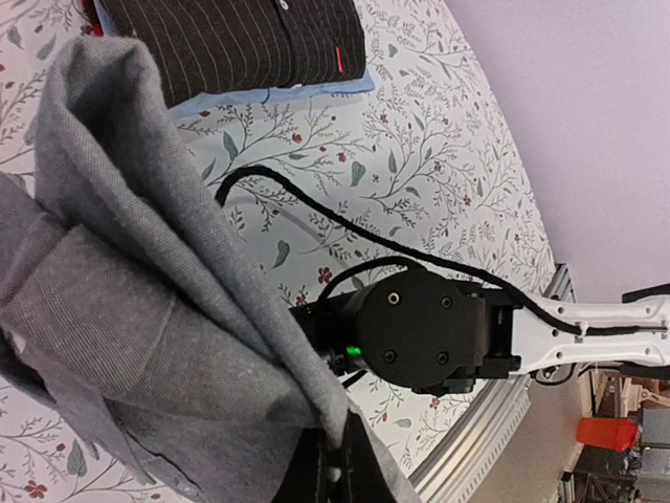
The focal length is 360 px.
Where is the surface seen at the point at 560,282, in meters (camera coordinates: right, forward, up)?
(0.512, 0.686, -0.079)

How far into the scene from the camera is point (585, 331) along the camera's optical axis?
219 millimetres

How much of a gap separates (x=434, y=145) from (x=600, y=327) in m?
0.337

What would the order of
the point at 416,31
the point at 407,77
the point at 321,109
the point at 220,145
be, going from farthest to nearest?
the point at 416,31
the point at 407,77
the point at 321,109
the point at 220,145

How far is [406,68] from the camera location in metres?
0.473

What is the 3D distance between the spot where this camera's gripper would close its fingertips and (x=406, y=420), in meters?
0.336

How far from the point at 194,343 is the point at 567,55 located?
0.768m

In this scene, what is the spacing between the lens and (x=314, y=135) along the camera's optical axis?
362 mm

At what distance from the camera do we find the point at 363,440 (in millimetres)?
76

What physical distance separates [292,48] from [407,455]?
446 mm

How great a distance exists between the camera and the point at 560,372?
0.654m

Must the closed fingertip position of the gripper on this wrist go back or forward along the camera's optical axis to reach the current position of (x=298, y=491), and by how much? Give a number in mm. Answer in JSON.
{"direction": "back", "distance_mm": 36}

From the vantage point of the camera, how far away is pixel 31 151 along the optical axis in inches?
8.12

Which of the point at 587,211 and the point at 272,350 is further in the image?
the point at 587,211

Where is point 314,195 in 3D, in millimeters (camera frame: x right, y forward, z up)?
(-17, 352, 51)

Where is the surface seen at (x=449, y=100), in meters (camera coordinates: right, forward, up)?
(0.191, 0.524, 0.237)

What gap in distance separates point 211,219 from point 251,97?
0.791ft

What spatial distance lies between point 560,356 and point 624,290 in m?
0.625

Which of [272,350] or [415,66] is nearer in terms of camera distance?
[272,350]

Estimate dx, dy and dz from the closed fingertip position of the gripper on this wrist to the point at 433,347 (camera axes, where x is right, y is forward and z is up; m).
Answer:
(0.048, 0.066, 0.004)

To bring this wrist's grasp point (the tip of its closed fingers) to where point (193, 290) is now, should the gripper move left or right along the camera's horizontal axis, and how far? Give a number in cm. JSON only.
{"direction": "left", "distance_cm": 3.3}

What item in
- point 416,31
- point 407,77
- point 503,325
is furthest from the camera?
point 416,31

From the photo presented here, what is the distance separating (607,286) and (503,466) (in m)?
0.467

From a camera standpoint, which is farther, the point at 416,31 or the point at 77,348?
the point at 416,31

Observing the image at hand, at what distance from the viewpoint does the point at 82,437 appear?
19.6 cm

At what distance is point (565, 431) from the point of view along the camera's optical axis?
66.7 centimetres

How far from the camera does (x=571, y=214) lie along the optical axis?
65.8 cm
